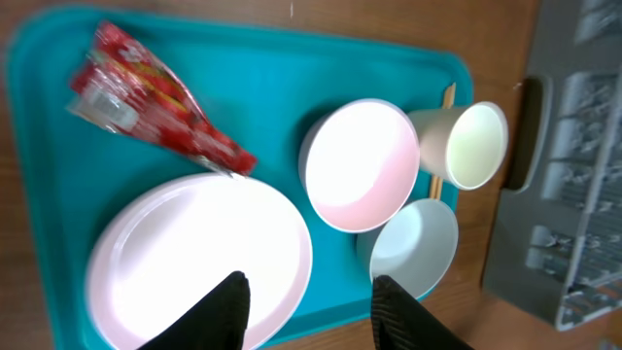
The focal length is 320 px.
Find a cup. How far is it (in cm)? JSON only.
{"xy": [461, 132], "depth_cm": 28.3}
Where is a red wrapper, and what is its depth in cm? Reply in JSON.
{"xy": [137, 101], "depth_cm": 22.2}
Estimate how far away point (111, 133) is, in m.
0.23
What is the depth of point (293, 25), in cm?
27.5
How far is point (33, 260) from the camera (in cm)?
23.4
